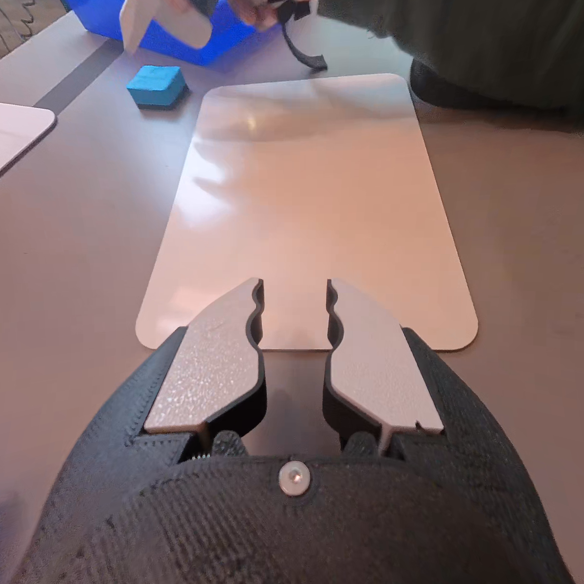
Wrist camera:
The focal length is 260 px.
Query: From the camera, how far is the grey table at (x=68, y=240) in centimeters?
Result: 23.1
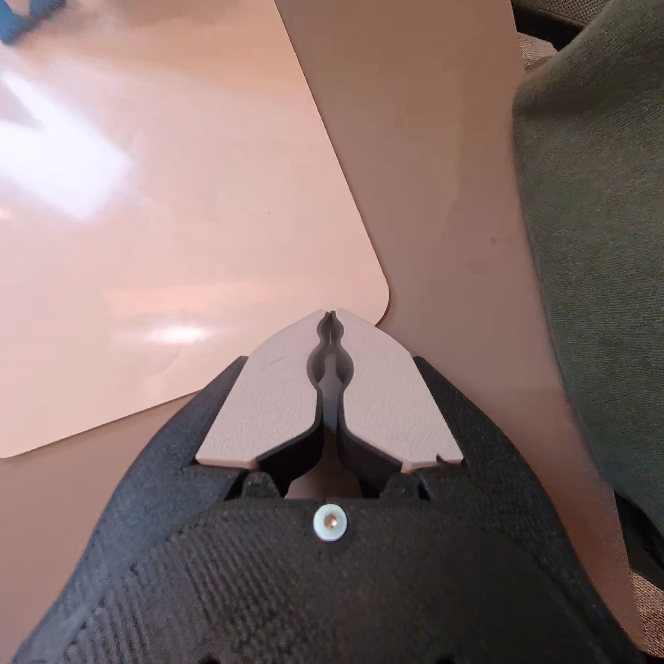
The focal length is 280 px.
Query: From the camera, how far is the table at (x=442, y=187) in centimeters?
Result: 15.9
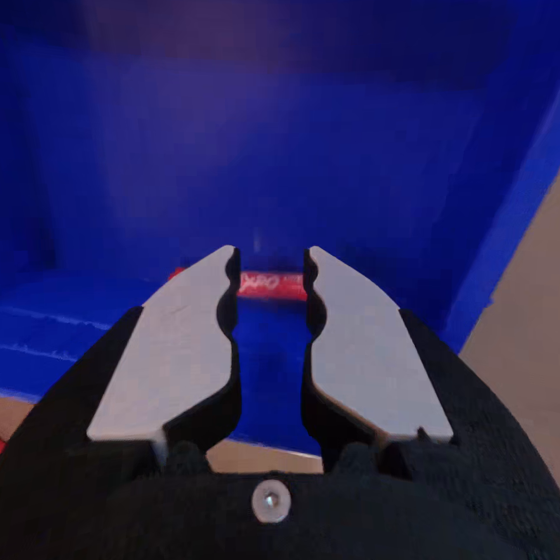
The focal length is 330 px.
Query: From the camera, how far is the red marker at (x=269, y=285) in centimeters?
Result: 21.3
